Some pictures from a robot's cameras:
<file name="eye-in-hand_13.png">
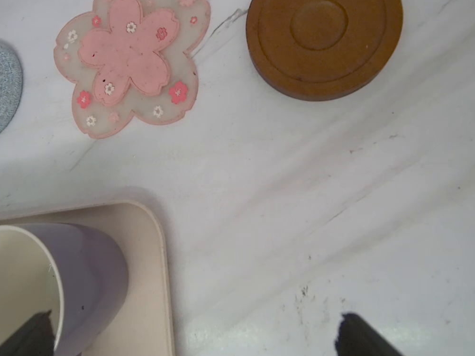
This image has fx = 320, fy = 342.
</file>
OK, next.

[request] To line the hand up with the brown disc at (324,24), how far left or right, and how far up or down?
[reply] 10.2 cm to the right and 6.0 cm up to line up with the brown disc at (324,24).
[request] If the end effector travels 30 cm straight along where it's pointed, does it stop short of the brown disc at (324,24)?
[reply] no
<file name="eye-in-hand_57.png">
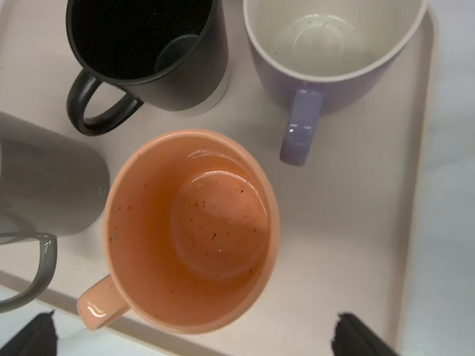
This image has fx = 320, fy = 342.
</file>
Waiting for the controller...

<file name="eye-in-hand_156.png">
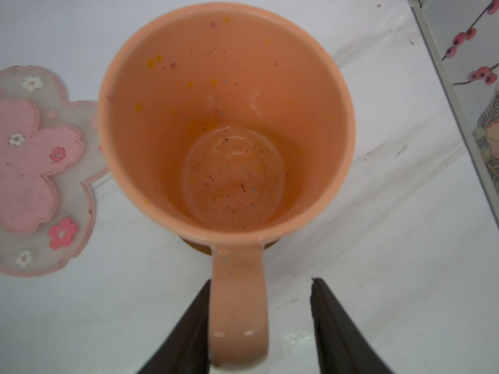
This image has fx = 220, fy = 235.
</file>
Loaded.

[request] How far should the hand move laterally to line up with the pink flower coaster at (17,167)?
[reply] Maybe 17.2 cm to the left.
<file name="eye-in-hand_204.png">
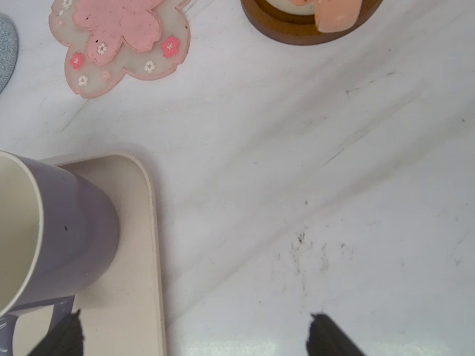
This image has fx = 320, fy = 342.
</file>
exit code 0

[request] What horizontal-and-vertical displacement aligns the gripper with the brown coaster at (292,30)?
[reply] 7.3 cm to the right and 5.9 cm up, then it's aligned.
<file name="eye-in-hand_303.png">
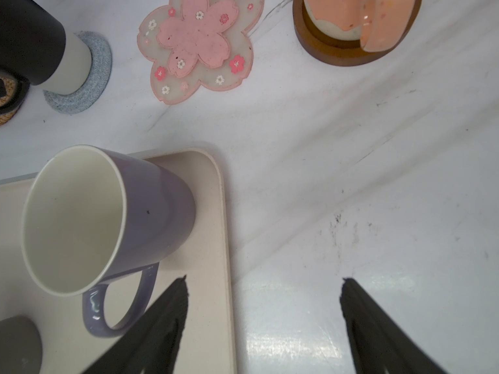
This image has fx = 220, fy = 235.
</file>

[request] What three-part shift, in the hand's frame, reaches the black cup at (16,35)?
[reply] That's 22.2 cm to the left, 10.0 cm up and 16.9 cm forward.
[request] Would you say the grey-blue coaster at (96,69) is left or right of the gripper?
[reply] Left, that's it.
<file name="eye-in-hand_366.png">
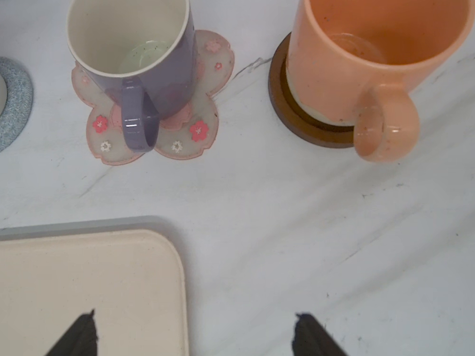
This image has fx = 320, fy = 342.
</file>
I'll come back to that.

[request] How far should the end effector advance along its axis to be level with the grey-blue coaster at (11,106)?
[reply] 23.0 cm or so.
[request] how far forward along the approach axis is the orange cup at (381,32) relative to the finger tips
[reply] Approximately 19.4 cm.
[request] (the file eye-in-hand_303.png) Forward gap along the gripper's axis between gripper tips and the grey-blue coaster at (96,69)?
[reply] It's 23.0 cm.
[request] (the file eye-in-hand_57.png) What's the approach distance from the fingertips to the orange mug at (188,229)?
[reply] About 12.7 cm.
